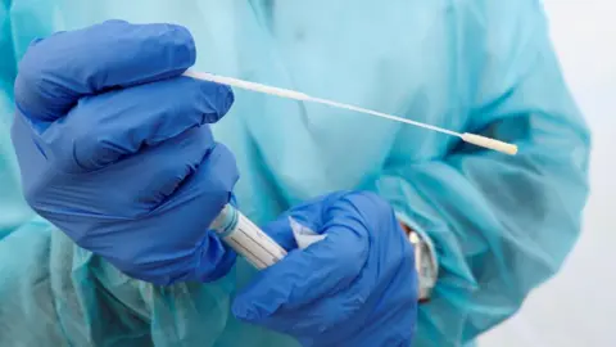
The estimated depth of the blue nitrile glove located at [126, 149] from the camera is 437 millimetres.
The picture puts the wristwatch located at [424, 262] at a depth of 545 millimetres.
The estimated depth of the white swab shaft located at [366, 111] from the camera is 470 millimetres.
The segment joining the plastic test tube located at [247, 238] and the wristwatch located at [424, 262] has a length of 96 millimetres.
In this image, the depth of the spot at pixel [322, 115] is roughly 532 millimetres.
The 3D distance between the blue nitrile glove located at [126, 149] and the cotton swab tip located at [489, 143] comes to 134 millimetres.
The z-distance from the camera to the cotton swab tip located at [489, 143] is 475 millimetres.
